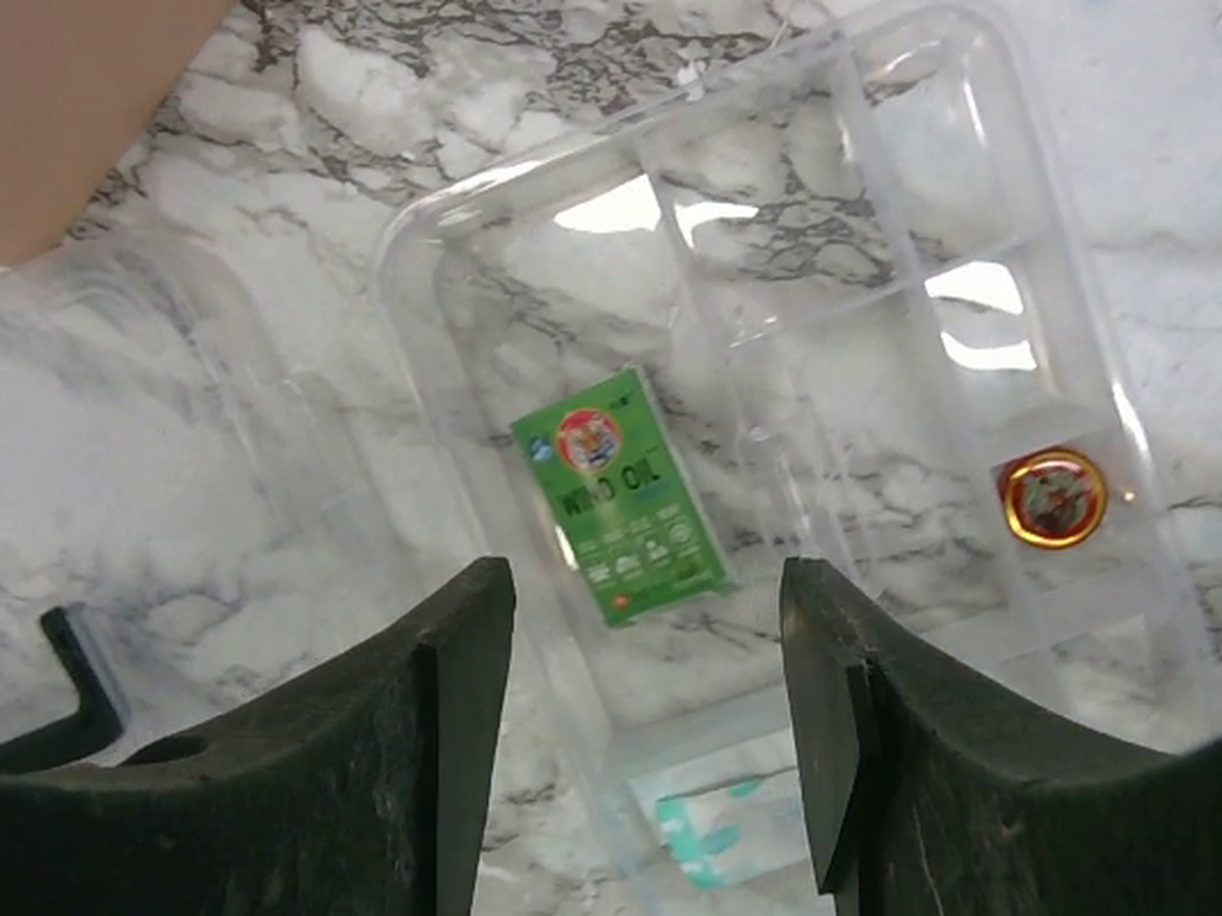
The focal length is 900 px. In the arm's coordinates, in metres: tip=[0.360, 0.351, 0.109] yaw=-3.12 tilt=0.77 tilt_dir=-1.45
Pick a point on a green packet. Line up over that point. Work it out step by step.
Green packet: pixel (620, 496)
Going straight down, the gripper lands at: (679, 508)
Error right in the image ~ -0.014 m
Error up in the image ~ 0.002 m
Image right, in the arm's axes = (cos(yaw), sin(yaw)) = (cos(-3.12), sin(-3.12)) = (-1.000, -0.022)
Image up, in the arm's axes = (-sin(yaw), cos(yaw)) = (0.022, -1.000)
Move = error right * image right + error up * image up = -0.014 * (-1.000, -0.022) + 0.002 * (0.022, -1.000) = (0.014, -0.002) m
New position = tip + move = (0.360, 0.351) + (0.014, -0.002) = (0.374, 0.349) m
Distance to move = sqrt(0.014**2 + (-0.002)**2) = 0.014 m
Lined up already (within 0.02 m)? 0.014 < 0.02, so yes
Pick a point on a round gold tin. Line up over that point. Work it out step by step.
Round gold tin: pixel (1049, 496)
Going straight down, the gripper lands at: (679, 508)
Error right in the image ~ 0.091 m
Error up in the image ~ 0.001 m
Image right, in the arm's axes = (cos(yaw), sin(yaw)) = (cos(-3.12), sin(-3.12)) = (-1.000, -0.022)
Image up, in the arm's axes = (-sin(yaw), cos(yaw)) = (0.022, -1.000)
Move = error right * image right + error up * image up = 0.091 * (-1.000, -0.022) + 0.001 * (0.022, -1.000) = (-0.091, -0.003) m
New position = tip + move = (0.360, 0.351) + (-0.091, -0.003) = (0.269, 0.348) m
Distance to move = sqrt((-0.091)**2 + (-0.003)**2) = 0.091 m
Lined up already (within 0.02 m)? 0.091 >= 0.02, so no
